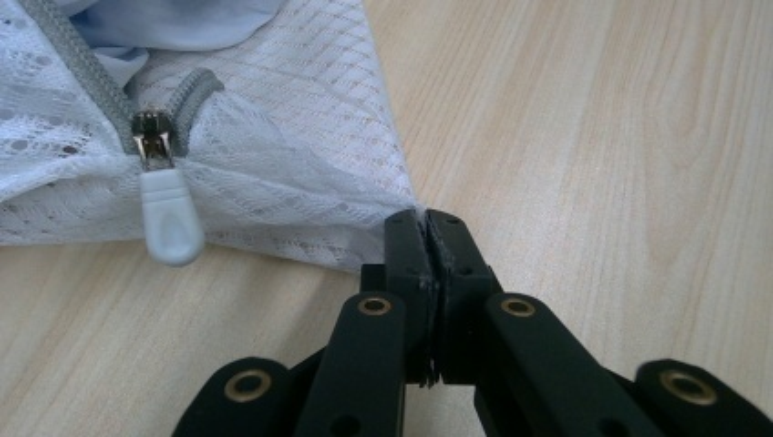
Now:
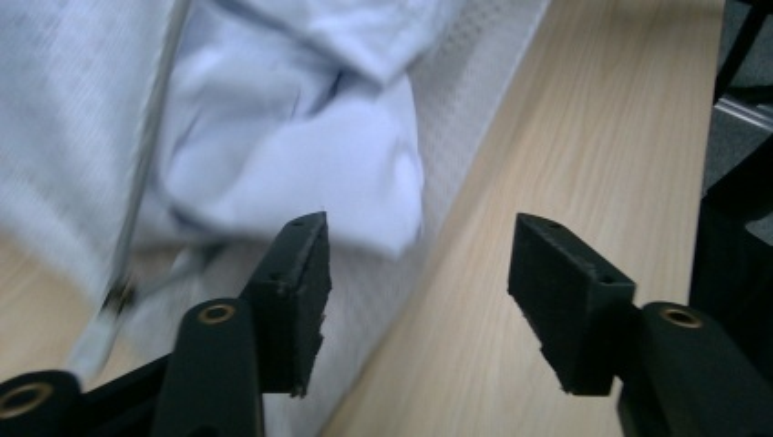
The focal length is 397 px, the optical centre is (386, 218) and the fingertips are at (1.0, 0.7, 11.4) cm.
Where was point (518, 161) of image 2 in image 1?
[619, 63]
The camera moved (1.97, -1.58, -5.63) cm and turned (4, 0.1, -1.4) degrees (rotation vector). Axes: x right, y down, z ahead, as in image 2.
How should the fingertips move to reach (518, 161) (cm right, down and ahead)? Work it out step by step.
Match in image 1: (619, 63)
Lens distortion: small
Without the rotation = (619, 63) rotated by (-4, -0.1, 1.4) degrees = (616, 100)
Shift in x = 616 - 518 = 98 px
Pixels from centre = 616 - 386 = 230 px
Depth = (focal length × move right - pixels from centre × move ahead) / shift = (397 × 1.97 - 230 × (-5.63)) / 98 = (782.09 - (-1294.9)) / 98 = 2076.99 / 98 = 21.2 cm
Right of the camera = (x - centre x) × depth / focal length = (518 - 386) × 21.2 / 397 = 7.0 cm
Down from the camera = (y - centre y) × depth / focal length = (161 - 218) × 21.2 / 397 = -3.0 cm
From the fingertips = (right, down, depth) - fingertips = (7.0, -3.0, 21.2) - (1.0, 0.7, 11.4) = (6.0, -3.7, 9.8) cm
If I closed now, would that point be between the fingertips? no
